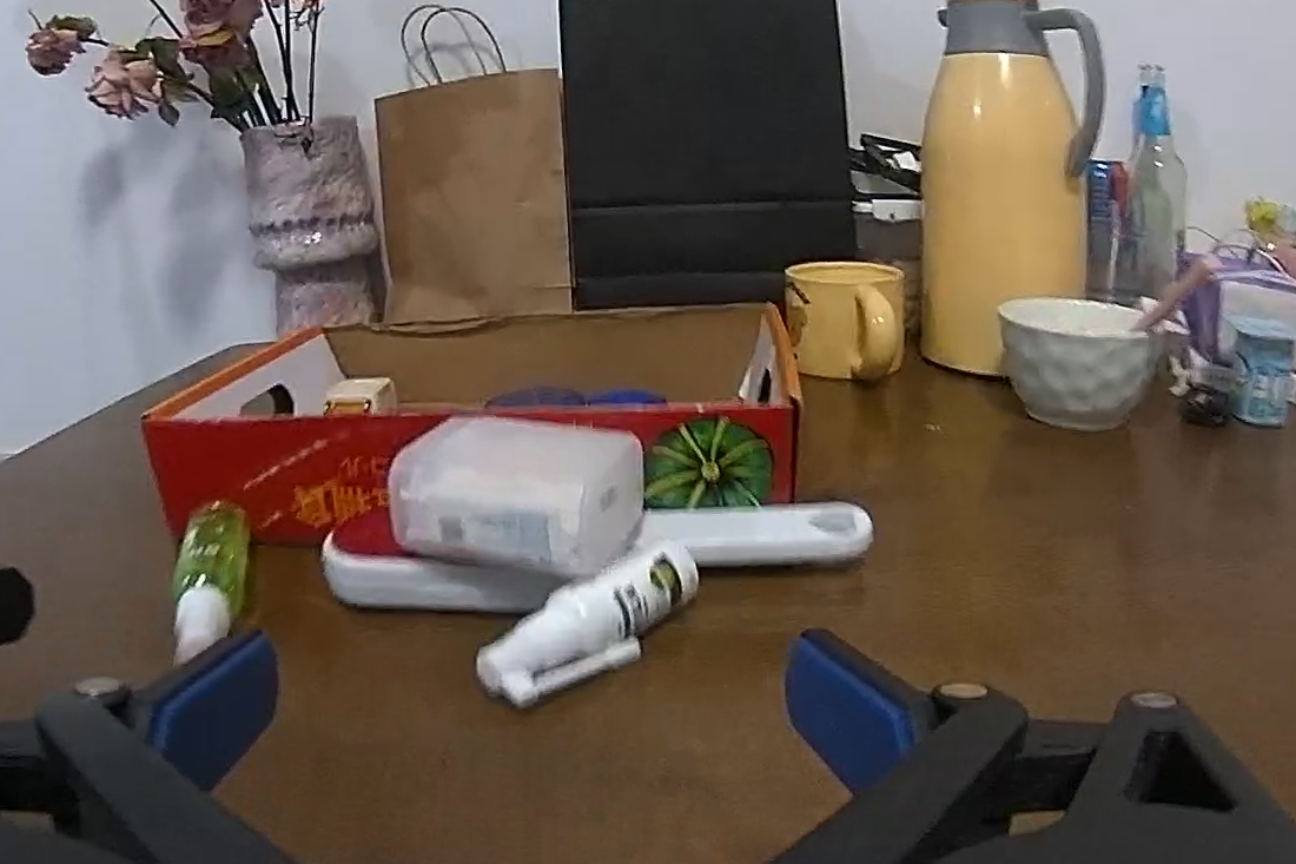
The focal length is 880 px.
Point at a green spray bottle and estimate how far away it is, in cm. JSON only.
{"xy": [211, 567], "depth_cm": 35.6}
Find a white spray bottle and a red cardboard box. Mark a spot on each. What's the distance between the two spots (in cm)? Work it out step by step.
White spray bottle: at (594, 626), depth ≈ 30.9 cm
Red cardboard box: at (252, 461), depth ≈ 42.2 cm
Offset in the image plane ≈ 17.1 cm
Depth offset = 42.2 - 30.9 = 11.3 cm
Straight-line distance = √(offset in the image plane² + depth offset²) = √(17.1² + 11.3²) = 20.5 cm
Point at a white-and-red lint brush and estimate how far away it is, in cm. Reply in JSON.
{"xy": [747, 532], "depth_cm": 36.1}
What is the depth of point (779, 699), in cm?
28.4
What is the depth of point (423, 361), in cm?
63.1
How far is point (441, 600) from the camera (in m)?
0.356
